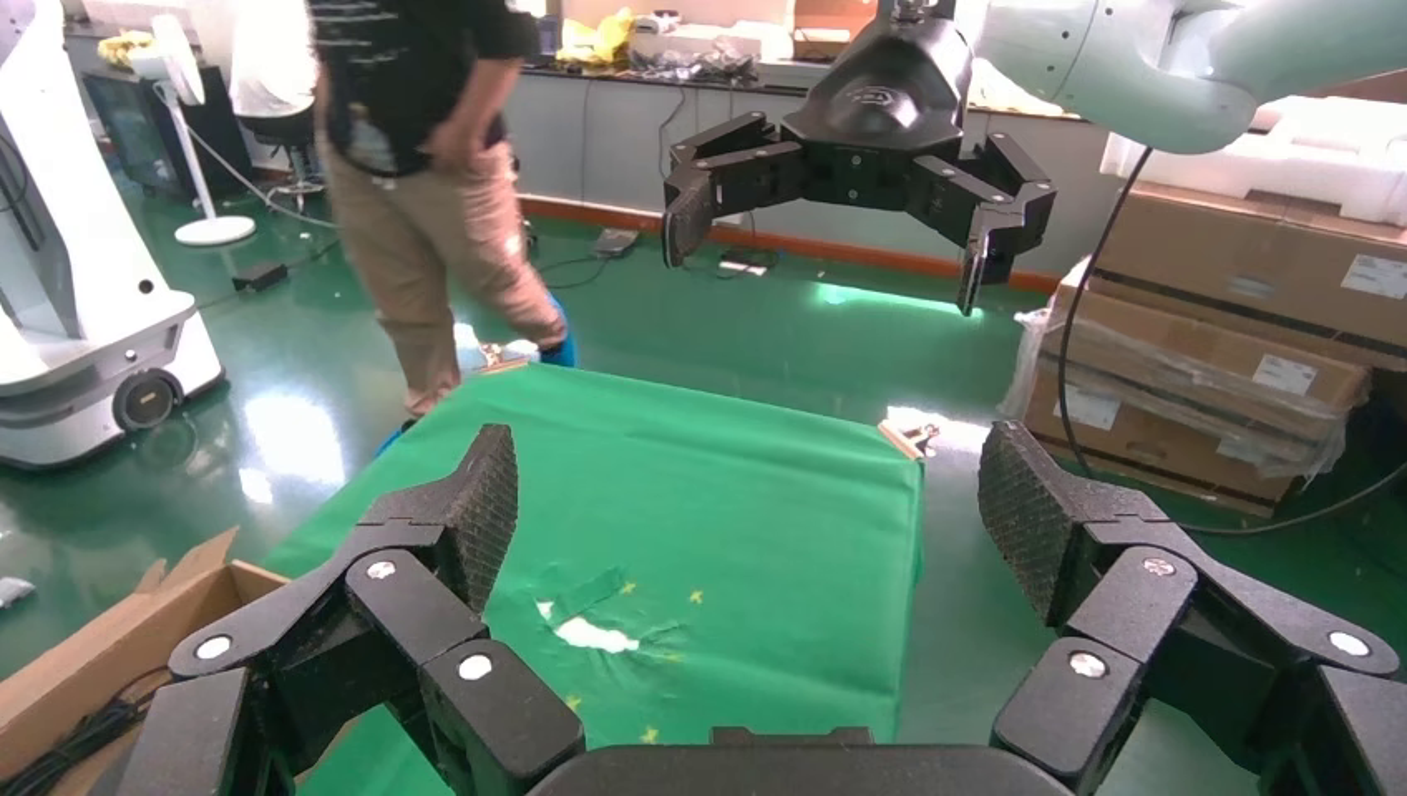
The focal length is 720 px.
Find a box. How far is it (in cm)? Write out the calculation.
Location: (1286, 272)
Endpoints: (1246, 334), (1283, 200)
Size in pixels = sqrt((1283 - 1246)^2 + (334 - 200)^2) = 139 px
Actual size: about 29.4 cm
Depth = focal length * actual size / size in pixels = 720 * 29.4 / 139 = 152.3 cm
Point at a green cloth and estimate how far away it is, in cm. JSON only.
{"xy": [720, 521], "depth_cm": 71.9}
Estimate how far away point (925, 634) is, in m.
1.60
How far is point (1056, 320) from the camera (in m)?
1.81
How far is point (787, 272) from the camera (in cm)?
309.7
